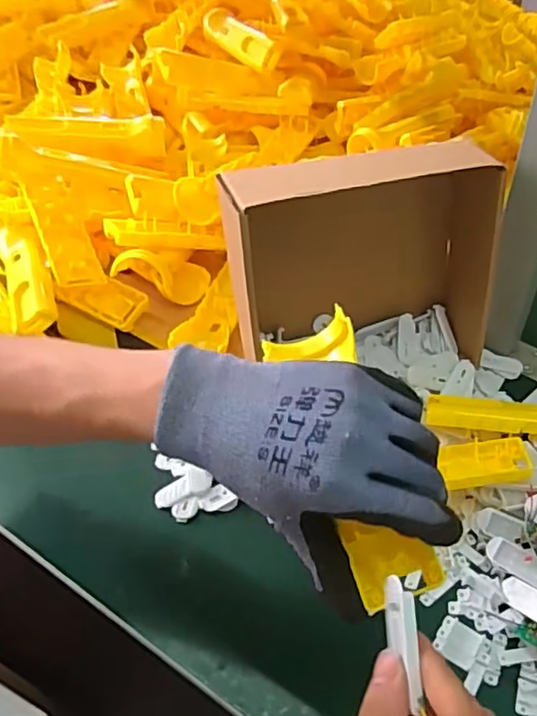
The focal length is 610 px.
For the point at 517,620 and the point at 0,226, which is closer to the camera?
the point at 517,620

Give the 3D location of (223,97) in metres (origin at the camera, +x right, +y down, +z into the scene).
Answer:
(-0.044, -0.312, 0.829)

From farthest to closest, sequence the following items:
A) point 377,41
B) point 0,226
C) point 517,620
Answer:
point 377,41 > point 0,226 > point 517,620

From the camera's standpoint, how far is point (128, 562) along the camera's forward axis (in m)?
0.466

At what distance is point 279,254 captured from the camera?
0.601 m

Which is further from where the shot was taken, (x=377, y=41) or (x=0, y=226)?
(x=377, y=41)

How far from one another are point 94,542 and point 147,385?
8.65 inches

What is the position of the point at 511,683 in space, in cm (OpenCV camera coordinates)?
(16.4, 22.2, 36.7)

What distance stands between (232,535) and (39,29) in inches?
30.63

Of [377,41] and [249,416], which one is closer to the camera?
[249,416]

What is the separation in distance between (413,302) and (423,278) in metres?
0.026

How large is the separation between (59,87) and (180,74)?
5.74 inches

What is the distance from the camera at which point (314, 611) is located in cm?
42.4

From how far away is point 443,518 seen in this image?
10.35 inches

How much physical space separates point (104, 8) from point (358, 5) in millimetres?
354

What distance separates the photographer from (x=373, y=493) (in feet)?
0.850

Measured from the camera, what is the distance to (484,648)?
385 mm

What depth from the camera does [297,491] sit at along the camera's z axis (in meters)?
0.270

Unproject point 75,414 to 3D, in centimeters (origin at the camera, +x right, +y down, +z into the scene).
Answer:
(-9.8, 3.4, 34.5)

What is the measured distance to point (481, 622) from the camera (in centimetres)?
39.8

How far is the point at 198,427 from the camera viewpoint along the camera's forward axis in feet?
0.992

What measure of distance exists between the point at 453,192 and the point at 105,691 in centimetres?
66.4

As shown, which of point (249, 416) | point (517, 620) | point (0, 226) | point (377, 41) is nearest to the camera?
point (249, 416)
